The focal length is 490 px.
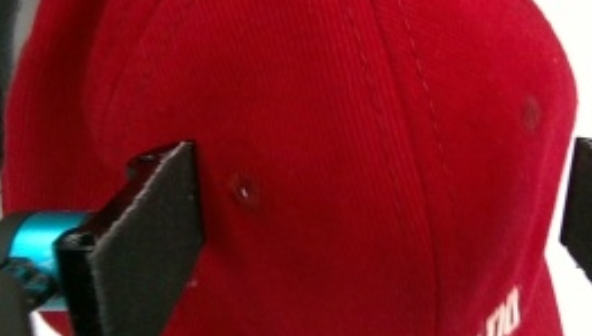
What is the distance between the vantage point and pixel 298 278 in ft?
0.30

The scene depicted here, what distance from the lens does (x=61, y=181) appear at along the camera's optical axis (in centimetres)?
11.2

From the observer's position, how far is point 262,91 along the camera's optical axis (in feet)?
0.27

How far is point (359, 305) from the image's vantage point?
92 millimetres

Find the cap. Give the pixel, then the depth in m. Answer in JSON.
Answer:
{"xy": [350, 136], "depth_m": 0.081}

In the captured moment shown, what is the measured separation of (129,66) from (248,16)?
0.085 ft

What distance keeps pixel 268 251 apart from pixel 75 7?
2.27 inches

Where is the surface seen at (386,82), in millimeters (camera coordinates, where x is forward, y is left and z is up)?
(79, -15, 14)

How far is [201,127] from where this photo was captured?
90 mm

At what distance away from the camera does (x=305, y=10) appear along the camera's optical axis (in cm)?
7.9

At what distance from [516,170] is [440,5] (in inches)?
1.31

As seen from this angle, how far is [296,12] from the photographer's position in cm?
7.9

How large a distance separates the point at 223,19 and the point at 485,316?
0.08 meters

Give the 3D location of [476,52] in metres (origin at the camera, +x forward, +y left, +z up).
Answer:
(0.084, -0.032, 0.020)

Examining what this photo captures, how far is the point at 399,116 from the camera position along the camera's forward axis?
0.264 ft

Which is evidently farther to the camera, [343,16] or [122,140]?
[122,140]
